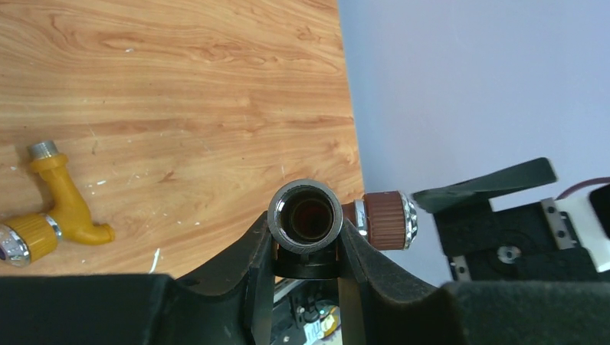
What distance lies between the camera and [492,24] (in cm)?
67.6

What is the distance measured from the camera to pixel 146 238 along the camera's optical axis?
1.224 ft

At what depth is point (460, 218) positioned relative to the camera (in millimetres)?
284

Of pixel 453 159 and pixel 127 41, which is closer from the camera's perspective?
pixel 127 41

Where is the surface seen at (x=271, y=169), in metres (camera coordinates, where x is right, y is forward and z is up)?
(-0.055, 0.552, 0.004)

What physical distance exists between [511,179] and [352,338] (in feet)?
0.776

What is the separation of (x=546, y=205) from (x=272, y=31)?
0.488 meters

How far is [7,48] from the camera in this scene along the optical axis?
29.0 cm

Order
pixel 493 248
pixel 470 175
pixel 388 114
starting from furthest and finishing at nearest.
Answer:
pixel 388 114
pixel 470 175
pixel 493 248

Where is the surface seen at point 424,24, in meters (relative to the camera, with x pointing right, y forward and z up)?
(0.272, 0.752, 0.338)

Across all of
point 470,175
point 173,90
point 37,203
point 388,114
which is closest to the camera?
point 37,203

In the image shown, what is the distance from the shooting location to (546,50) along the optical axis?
632 mm

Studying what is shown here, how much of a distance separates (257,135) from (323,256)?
0.428 m

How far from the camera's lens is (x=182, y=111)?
424 mm

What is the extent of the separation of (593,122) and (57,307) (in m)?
0.813

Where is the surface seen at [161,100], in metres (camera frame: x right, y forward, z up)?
(-0.173, 0.402, 0.086)

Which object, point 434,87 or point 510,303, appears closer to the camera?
point 510,303

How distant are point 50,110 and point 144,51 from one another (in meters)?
0.125

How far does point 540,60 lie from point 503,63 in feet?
0.207

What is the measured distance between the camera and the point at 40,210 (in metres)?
0.298

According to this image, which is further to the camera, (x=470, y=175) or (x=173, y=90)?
(x=470, y=175)

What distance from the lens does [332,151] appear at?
2.339 ft

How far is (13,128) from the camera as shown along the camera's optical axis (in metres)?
0.287
